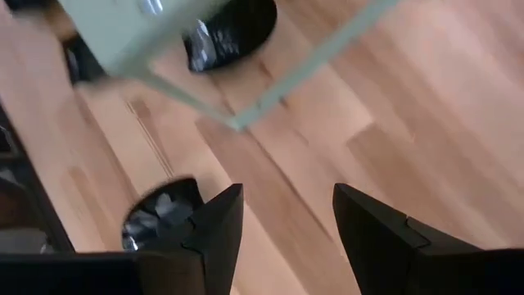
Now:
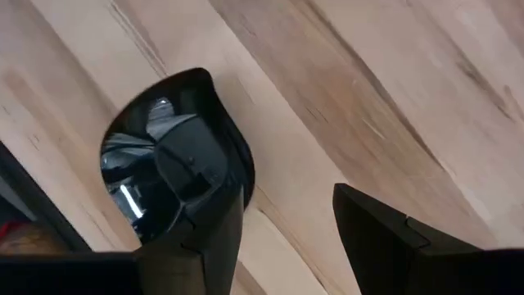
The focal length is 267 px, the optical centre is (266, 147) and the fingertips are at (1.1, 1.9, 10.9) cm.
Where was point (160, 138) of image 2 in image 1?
[163, 216]
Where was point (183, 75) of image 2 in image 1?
[180, 181]
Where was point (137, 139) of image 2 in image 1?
[148, 215]
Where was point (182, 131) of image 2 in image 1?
[176, 212]
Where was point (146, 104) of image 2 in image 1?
[157, 194]
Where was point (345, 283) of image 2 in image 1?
out of view
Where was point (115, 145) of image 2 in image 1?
[135, 219]
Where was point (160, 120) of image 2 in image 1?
[164, 205]
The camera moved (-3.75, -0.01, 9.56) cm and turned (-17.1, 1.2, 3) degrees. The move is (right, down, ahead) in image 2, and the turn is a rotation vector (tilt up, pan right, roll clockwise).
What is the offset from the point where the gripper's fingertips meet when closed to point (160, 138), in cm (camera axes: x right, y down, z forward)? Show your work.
Match in image 1: (163, 216)
Lens distortion: small
With the camera's turn undone = (163, 216) rotated by (17.1, -1.2, -3) degrees = (162, 140)
Shift in x = 162 − 160 = 2 px, too small to triangulate
Depth by eye ≈ 14.7 cm
Right of the camera = (x − centre x) × depth ÷ focal length = (160 − 266) × 14.7 ÷ 267 = -5.8 cm
Down from the camera = (y − centre y) × depth ÷ focal length = (138 − 147) × 14.7 ÷ 267 = -0.5 cm
From the fingertips = (right, down, depth) − fingertips = (-5.8, -0.5, 14.7) − (1.1, 1.9, 10.9) = (-6.9, -2.4, 3.8) cm
Between the fingers? no
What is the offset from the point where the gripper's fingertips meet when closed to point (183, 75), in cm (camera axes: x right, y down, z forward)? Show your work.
Match in image 1: (180, 181)
Lens distortion: small
With the camera's turn undone = (180, 181) rotated by (17.1, -1.2, -3) degrees = (173, 105)
Shift in y = 105 − 75 = 30 px
Pixels from centre = 105 − 147 = -42 px
Depth = (focal length × move down − pixels from centre × move ahead) ÷ shift = (267 × (-0.01) − (-42) × 9.56) ÷ 30 = (-2.67 − (-401.52)) ÷ 30 = 398.85 ÷ 30 = 13.3 cm
Right of the camera = (x − centre x) × depth ÷ focal length = (183 − 266) × 13.3 ÷ 267 = -4.1 cm
Down from the camera = (y − centre y) × depth ÷ focal length = (75 − 147) × 13.3 ÷ 267 = -3.6 cm
From the fingertips = (right, down, depth) − fingertips = (-4.1, -3.6, 13.3) − (1.1, 1.9, 10.9) = (-5.2, -5.5, 2.4) cm
Between the fingers? no
